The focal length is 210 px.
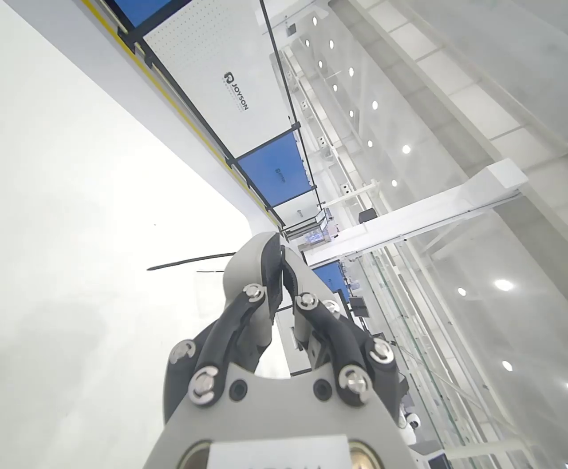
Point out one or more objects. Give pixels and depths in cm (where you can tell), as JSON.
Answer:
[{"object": "white table", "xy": [66, 156], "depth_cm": 22.7}, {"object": "zip tie", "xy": [191, 260]}]

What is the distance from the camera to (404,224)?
10.488 ft

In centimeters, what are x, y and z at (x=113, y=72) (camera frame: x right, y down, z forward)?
(-98.2, -103.3, 115.1)

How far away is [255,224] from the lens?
2.52 m

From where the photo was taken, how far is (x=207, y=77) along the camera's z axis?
5.093 feet

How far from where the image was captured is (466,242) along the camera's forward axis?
340.8 centimetres

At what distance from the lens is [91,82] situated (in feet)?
0.93

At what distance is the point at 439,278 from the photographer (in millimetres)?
4198

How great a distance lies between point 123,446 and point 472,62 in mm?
4284

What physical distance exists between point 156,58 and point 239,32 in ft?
2.04

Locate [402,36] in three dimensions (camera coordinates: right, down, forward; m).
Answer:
(1.930, -3.289, 3.010)

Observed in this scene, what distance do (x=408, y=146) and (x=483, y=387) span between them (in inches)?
185.34

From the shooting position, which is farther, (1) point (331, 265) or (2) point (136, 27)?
(1) point (331, 265)

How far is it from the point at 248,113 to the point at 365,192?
396.1 cm

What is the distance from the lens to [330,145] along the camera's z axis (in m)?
5.26

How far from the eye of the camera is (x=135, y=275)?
0.26 metres

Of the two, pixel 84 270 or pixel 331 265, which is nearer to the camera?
pixel 84 270

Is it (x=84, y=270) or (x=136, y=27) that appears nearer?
(x=84, y=270)
